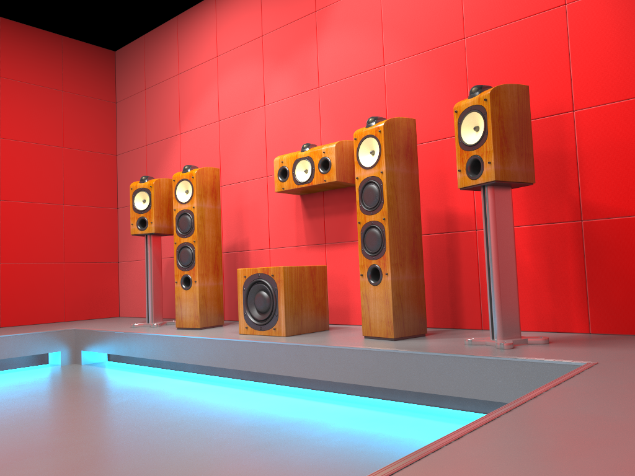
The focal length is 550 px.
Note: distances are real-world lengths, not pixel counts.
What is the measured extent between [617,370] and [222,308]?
2.50 m

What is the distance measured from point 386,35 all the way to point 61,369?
299 cm

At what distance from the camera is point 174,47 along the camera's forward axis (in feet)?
15.0

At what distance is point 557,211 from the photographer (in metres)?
2.52

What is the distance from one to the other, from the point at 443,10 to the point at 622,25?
35.7 inches

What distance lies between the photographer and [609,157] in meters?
2.39

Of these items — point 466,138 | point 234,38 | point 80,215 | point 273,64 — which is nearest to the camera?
point 466,138

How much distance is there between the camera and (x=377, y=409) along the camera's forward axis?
2.25 m

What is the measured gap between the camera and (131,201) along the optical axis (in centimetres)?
386

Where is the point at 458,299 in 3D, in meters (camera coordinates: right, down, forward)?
(0.73, 0.32, 2.84)

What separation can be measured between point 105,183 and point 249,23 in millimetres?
2086

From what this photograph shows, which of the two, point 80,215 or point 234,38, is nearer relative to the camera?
point 234,38

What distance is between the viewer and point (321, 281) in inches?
119

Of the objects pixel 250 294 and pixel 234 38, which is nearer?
pixel 250 294

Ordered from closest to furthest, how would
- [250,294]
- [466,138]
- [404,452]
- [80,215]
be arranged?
1. [404,452]
2. [466,138]
3. [250,294]
4. [80,215]

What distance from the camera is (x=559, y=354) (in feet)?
6.19

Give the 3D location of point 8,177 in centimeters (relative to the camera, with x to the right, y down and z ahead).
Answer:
(-248, -49, 441)

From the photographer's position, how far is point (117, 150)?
202 inches

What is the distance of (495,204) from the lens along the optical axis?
2206 millimetres

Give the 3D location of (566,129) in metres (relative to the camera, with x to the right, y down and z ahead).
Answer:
(1.14, -0.49, 2.51)

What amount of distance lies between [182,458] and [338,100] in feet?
7.67

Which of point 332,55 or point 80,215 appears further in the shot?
point 80,215

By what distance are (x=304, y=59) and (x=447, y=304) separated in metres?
1.85
